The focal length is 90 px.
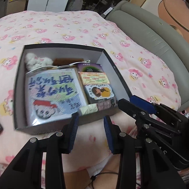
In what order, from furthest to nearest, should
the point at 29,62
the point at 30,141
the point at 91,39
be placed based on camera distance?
the point at 91,39 > the point at 29,62 > the point at 30,141

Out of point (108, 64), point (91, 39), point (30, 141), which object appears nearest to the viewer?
point (30, 141)

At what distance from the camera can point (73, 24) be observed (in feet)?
1.887

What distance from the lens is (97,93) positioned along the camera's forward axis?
0.281 metres

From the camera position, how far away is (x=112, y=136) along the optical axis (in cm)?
7.7

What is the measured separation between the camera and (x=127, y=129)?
30.5cm

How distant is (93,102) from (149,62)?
1.638 ft

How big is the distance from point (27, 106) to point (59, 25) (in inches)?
25.37

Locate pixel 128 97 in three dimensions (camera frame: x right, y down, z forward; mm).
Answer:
(105, 10, 264)

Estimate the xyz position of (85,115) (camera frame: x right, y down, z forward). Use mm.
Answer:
(-21, 48, 200)

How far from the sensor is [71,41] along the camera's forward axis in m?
0.430

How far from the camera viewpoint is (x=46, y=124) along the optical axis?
13.6cm

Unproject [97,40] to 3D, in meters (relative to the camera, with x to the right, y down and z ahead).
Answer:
(0.026, -0.383, 0.546)

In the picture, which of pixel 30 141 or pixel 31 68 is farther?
pixel 31 68

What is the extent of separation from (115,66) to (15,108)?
30.4cm

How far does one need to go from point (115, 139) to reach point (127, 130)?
0.269 metres

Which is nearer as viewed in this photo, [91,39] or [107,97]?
[107,97]

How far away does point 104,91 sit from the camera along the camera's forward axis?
0.982 feet

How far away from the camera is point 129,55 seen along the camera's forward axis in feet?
1.709

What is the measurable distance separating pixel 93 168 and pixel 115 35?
2.787 ft

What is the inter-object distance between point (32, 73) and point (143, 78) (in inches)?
20.83

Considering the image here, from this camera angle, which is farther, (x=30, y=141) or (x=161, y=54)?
(x=161, y=54)

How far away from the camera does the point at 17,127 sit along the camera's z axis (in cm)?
9.8
